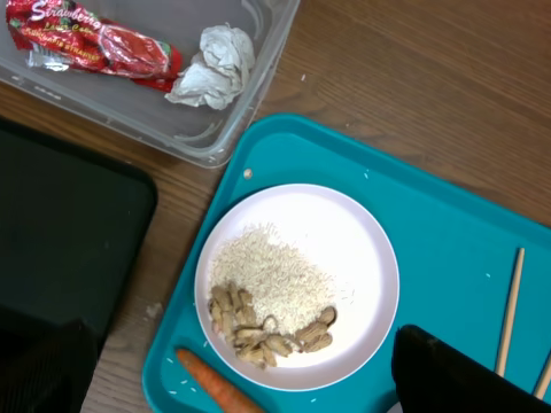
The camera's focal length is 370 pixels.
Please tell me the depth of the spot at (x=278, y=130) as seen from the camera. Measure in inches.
That's 13.8 in.

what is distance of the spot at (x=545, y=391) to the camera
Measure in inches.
Looks like 15.6 in.

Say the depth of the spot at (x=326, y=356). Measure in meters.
0.355 m, roughly.

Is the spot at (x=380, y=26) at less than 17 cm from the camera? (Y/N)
N

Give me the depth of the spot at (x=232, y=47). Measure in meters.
The camera is 0.297 m from the spot at (x=232, y=47).

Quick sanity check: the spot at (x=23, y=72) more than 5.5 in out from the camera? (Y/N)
Y

